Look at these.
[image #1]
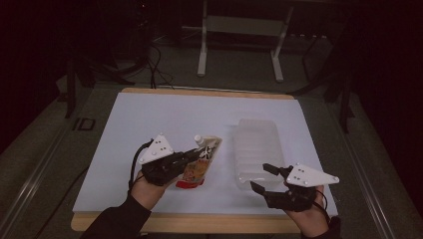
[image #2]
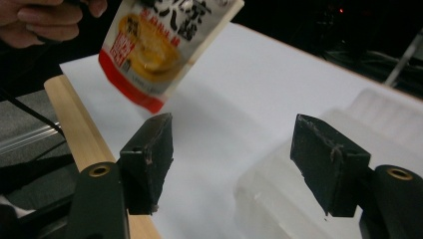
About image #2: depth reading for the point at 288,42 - 1.675 m.
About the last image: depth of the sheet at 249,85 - 0.447 m.
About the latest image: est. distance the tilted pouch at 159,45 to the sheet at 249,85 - 0.276 m.
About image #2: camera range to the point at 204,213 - 0.255 m.
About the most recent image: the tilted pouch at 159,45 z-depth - 0.202 m.
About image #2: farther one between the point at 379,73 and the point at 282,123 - The point at 379,73.
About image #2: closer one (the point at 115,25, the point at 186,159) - The point at 115,25.
